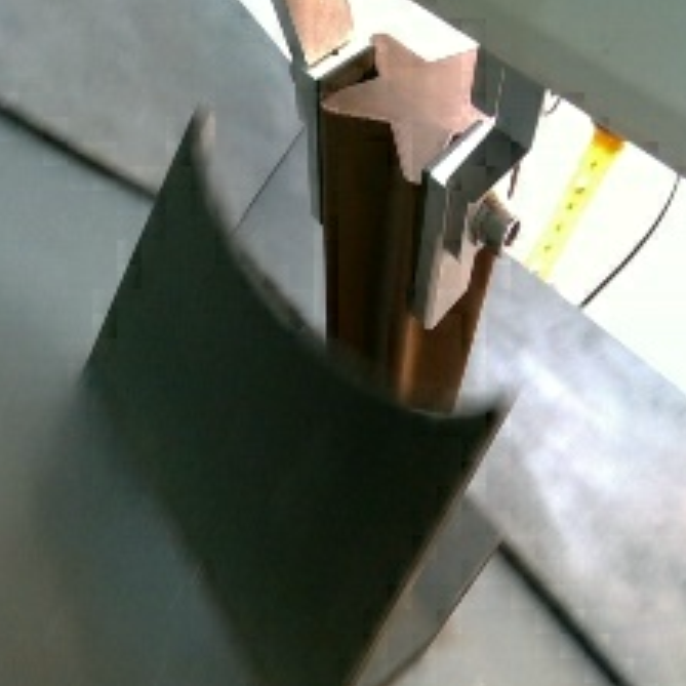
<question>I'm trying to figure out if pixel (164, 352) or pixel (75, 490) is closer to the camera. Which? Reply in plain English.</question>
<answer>Going with pixel (75, 490).</answer>
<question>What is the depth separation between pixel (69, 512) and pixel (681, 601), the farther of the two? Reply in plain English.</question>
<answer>Roughly 16.6 centimetres farther from the camera.</answer>
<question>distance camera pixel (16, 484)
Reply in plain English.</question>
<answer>Depth: 11.2 centimetres.</answer>
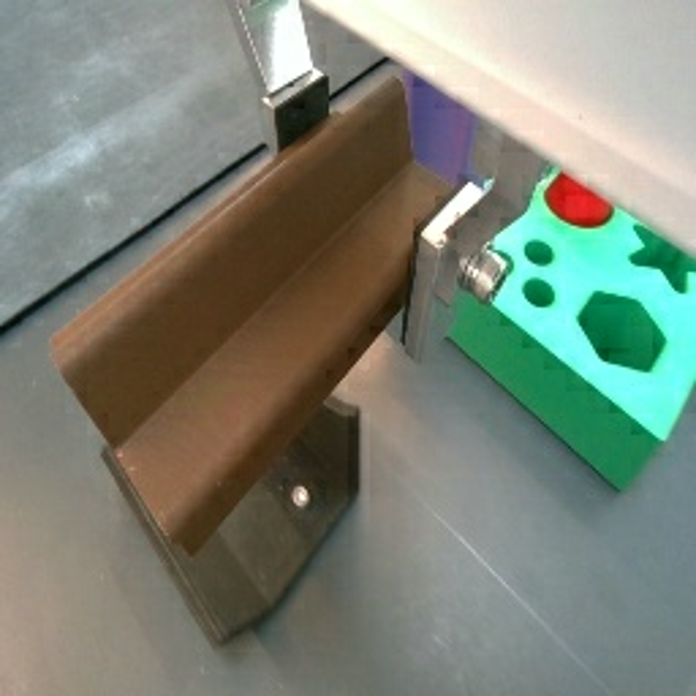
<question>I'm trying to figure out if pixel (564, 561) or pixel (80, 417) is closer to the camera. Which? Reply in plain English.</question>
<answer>Going with pixel (564, 561).</answer>
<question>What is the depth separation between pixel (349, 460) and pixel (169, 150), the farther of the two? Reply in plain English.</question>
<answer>Roughly 17.4 centimetres farther from the camera.</answer>
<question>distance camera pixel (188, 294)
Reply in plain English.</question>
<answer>Depth: 11.0 centimetres.</answer>
